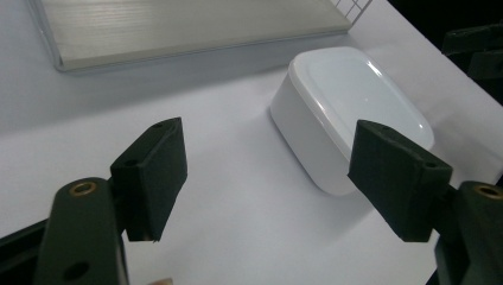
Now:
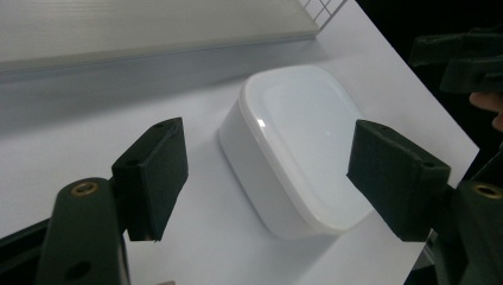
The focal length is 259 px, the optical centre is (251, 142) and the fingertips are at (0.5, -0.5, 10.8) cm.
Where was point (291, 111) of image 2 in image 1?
[334, 81]
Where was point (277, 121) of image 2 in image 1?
[323, 89]
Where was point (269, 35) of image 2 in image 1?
[306, 30]
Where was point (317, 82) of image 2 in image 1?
[355, 60]
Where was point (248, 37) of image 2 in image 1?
[288, 32]
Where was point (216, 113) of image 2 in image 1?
[266, 93]
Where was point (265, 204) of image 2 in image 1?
[314, 164]
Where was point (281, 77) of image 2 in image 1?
[323, 55]
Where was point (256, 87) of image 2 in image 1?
[303, 62]
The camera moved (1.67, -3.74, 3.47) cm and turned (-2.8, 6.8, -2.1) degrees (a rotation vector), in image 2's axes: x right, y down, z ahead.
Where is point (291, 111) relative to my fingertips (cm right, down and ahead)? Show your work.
Match in image 1: (334, 81)
Lens distortion: small
With the camera's turn undone = (334, 81) rotated by (2.8, -6.8, 2.1) degrees = (304, 72)
Parallax in y = 72 - 111 = -39 px
Pixels from centre = 72 - 142 = -70 px
Depth = (focal length × move down - pixels from centre × move ahead) / parallax = (259 × (-3.74) - (-70) × 3.47) / (-39) = (-968.66 - (-242.9)) / (-39) = -725.76 / (-39) = 18.6 cm
Right of the camera = (x - centre x) × depth / focal length = (291 - 251) × 18.6 / 259 = 2.9 cm
Down from the camera = (y - centre y) × depth / focal length = (111 - 142) × 18.6 / 259 = -2.2 cm
Offset = (right, down, depth) - fingertips = (2.9, -2.2, 18.6) - (0.5, -0.5, 10.8) = (2.4, -1.7, 7.8) cm
Would the fingertips close on that exact spot? no
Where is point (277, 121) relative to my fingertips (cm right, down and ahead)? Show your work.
Match in image 1: (323, 89)
Lens distortion: small
With the camera's turn undone = (323, 89) rotated by (2.8, -6.8, 2.1) degrees = (293, 79)
Parallax in y = 79 - 121 = -42 px
Pixels from centre = 79 - 142 = -63 px
Depth = (focal length × move down - pixels from centre × move ahead) / parallax = (259 × (-3.74) - (-63) × 3.47) / (-42) = (-968.66 - (-218.61)) / (-42) = -750.05 / (-42) = 17.9 cm
Right of the camera = (x - centre x) × depth / focal length = (277 - 251) × 17.9 / 259 = 1.8 cm
Down from the camera = (y - centre y) × depth / focal length = (121 - 142) × 17.9 / 259 = -1.5 cm
Offset = (right, down, depth) - fingertips = (1.8, -1.5, 17.9) - (0.5, -0.5, 10.8) = (1.3, -1.0, 7.1) cm
Would the fingertips close on that exact spot? no
